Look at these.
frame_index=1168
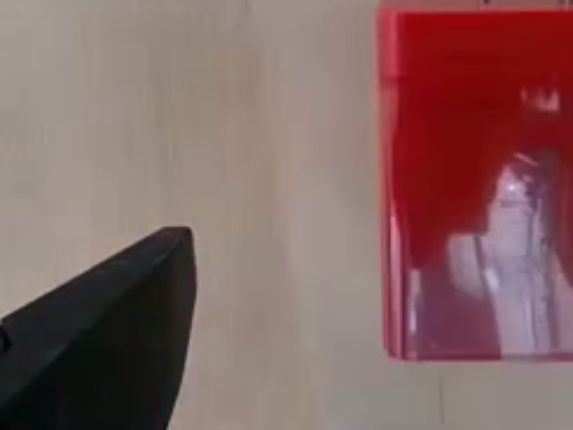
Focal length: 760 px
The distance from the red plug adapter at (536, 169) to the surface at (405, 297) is 0.029 meters.
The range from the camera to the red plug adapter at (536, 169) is 0.110 meters.
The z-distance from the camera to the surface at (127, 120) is 0.144 meters.
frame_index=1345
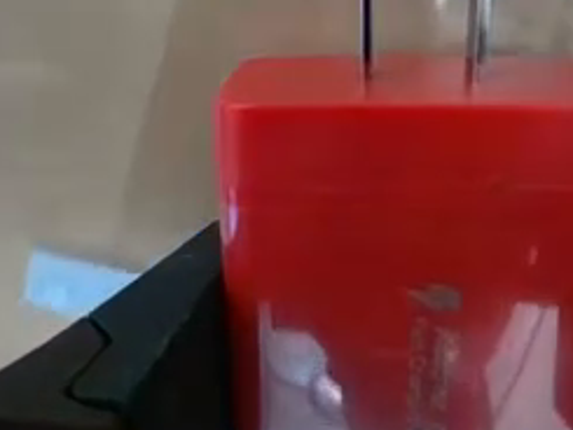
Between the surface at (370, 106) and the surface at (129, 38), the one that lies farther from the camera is the surface at (129, 38).
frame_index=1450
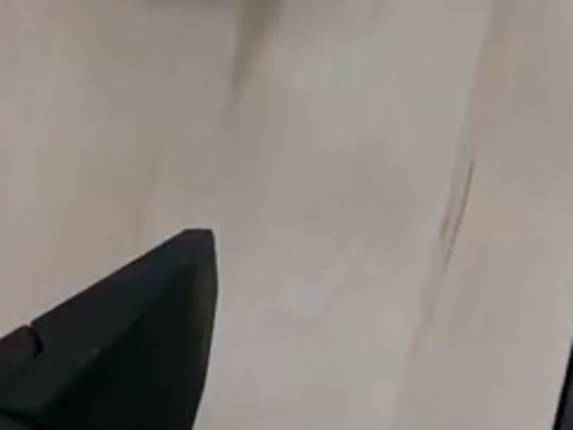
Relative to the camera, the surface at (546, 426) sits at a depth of 0.248 meters.
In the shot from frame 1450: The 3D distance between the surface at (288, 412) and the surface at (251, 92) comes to 0.100 meters.
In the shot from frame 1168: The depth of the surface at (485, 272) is 0.117 meters.
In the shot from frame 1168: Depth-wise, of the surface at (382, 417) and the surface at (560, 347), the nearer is the surface at (560, 347).
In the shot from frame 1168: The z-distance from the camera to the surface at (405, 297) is 0.120 meters.
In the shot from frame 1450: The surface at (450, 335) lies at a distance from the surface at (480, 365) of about 0.014 meters.
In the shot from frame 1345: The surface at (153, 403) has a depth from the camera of 0.071 meters.
